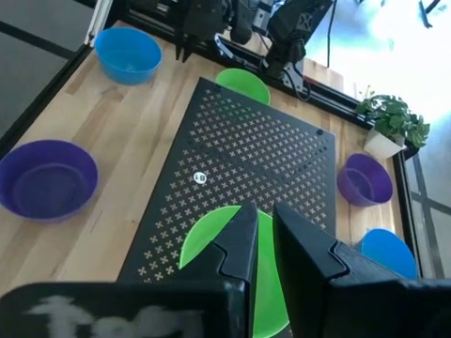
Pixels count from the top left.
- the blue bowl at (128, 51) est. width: 11 centimeters.
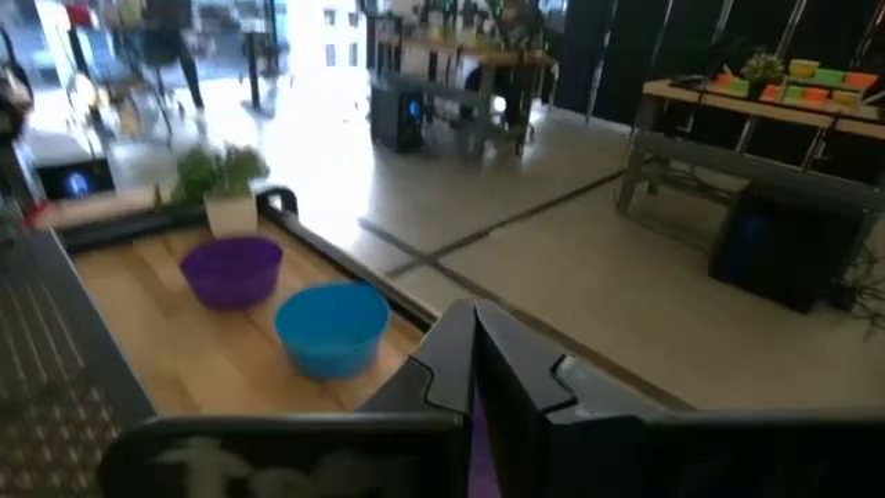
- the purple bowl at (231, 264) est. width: 11 centimeters.
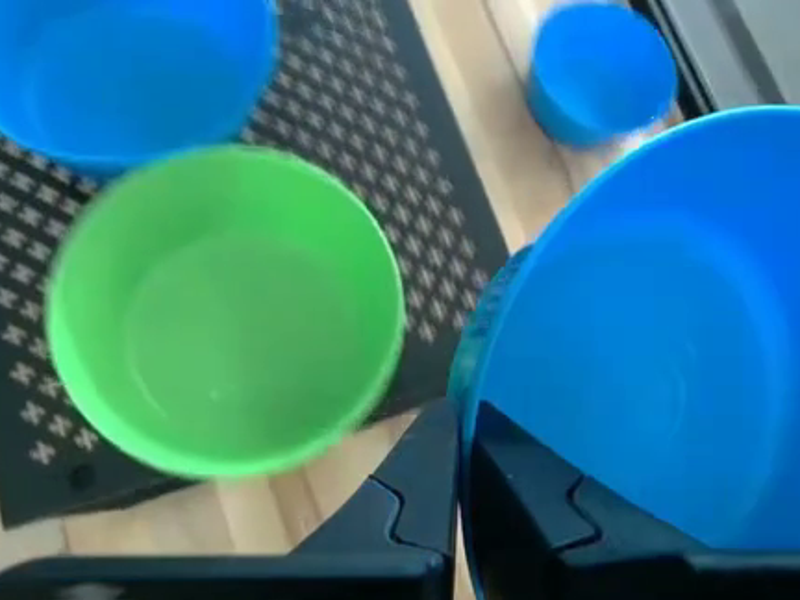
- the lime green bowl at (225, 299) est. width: 12 centimeters.
